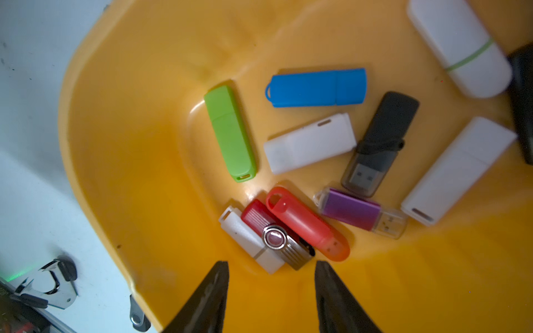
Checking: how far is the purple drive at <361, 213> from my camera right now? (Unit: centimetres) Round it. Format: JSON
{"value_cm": 12}
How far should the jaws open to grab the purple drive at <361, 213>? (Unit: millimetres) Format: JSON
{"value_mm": 17}
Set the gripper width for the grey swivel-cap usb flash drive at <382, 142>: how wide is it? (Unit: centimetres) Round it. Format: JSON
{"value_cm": 2}
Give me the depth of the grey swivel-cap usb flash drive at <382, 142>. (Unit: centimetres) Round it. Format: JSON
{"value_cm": 11}
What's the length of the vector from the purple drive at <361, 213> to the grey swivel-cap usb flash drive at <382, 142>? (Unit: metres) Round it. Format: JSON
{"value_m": 0.04}
